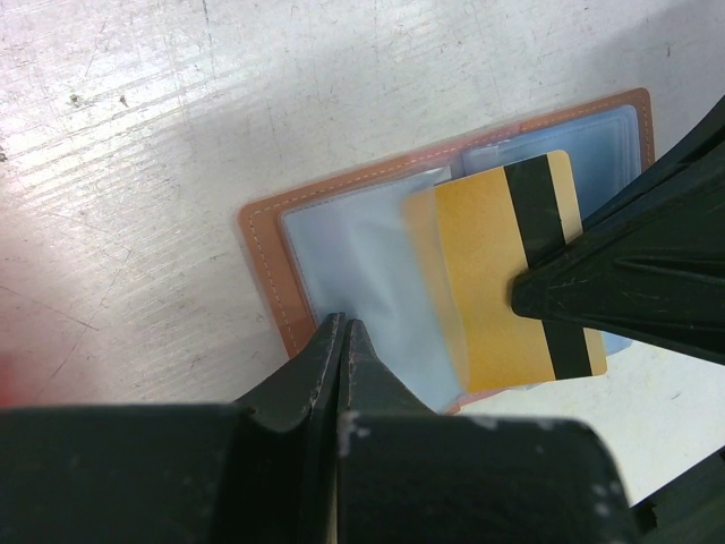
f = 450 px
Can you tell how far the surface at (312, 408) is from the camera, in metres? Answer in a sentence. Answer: In camera coordinates, the surface at (312, 408) has a depth of 0.076 m.
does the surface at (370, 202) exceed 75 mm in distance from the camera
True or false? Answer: true
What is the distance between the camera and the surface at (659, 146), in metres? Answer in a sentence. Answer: Looking through the camera, the surface at (659, 146) is about 0.181 m away.
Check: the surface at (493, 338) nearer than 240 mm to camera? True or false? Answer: true
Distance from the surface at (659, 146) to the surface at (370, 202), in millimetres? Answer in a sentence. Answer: The vector from the surface at (370, 202) to the surface at (659, 146) has a length of 127 mm.
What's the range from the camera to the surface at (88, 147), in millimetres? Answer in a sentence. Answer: Seen from the camera, the surface at (88, 147) lies at a depth of 120 mm.
